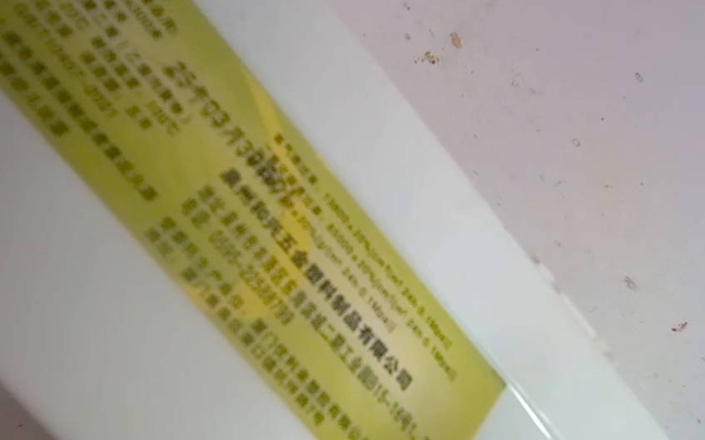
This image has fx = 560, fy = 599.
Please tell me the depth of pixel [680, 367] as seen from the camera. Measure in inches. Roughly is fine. 10
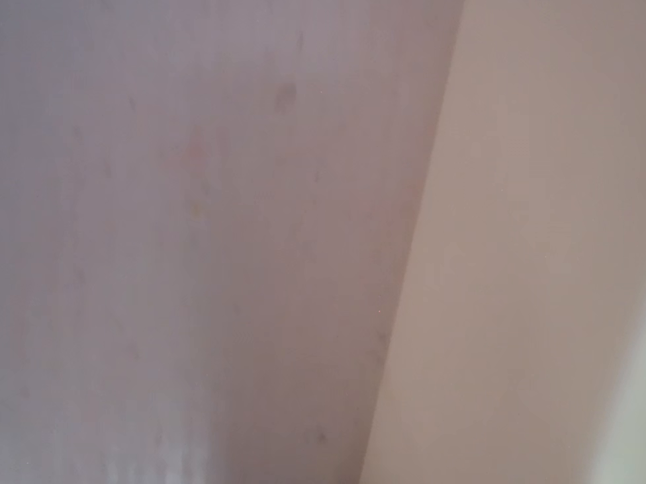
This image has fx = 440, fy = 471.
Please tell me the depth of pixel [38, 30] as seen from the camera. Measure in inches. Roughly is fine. 3
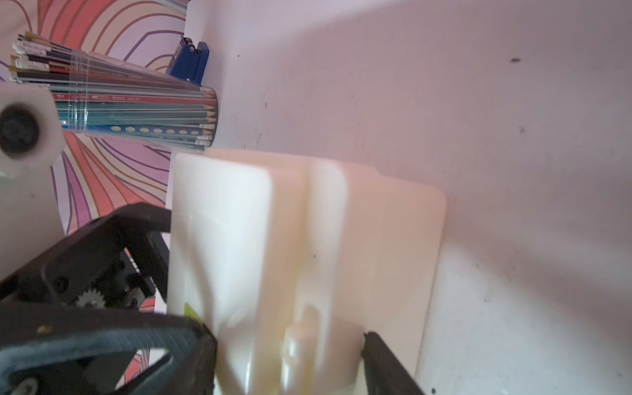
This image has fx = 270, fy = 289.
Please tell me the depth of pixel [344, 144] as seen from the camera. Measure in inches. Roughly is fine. 7
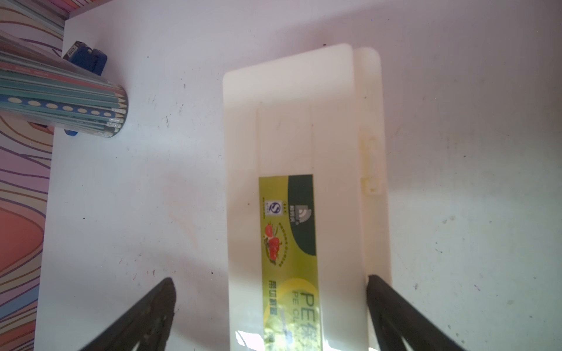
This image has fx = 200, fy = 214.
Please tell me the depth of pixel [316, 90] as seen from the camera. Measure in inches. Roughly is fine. 4
